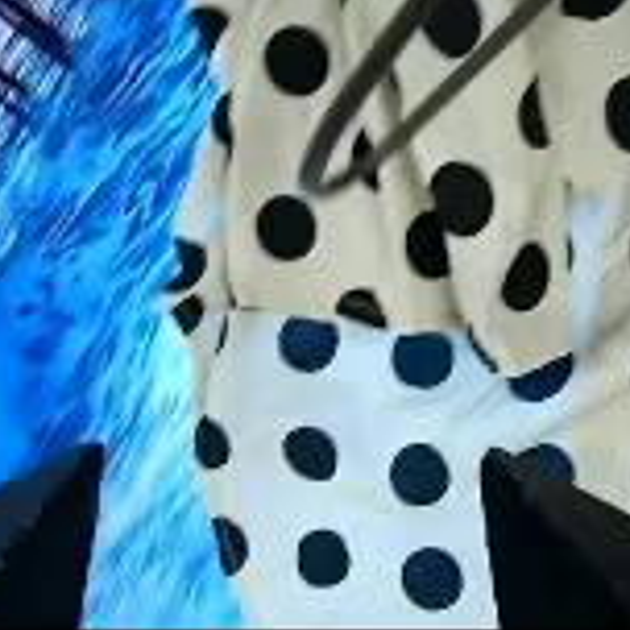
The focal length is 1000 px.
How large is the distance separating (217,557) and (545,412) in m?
0.17

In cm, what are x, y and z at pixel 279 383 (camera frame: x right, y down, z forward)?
(-1.6, 3.1, 44.6)

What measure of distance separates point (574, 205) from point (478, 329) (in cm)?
6.1

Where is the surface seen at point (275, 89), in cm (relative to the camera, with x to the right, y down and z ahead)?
(-1.6, -9.2, 40.4)

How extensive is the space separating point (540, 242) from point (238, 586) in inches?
8.55

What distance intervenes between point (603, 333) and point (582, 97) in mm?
95

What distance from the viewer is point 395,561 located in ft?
1.47

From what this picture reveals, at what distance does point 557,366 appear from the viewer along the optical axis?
0.41 metres

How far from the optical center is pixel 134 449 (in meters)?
0.48

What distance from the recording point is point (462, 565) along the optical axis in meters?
0.44

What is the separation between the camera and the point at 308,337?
43.7 cm

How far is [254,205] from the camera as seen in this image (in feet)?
1.37

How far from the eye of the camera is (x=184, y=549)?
0.48 meters

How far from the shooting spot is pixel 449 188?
0.37 m

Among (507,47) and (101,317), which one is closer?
(507,47)

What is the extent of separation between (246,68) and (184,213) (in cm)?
7.5

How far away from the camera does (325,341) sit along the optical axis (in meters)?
0.44

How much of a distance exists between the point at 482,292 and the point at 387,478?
10.4cm

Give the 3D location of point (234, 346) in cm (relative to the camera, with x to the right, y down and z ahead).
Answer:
(-3.6, 1.4, 44.2)
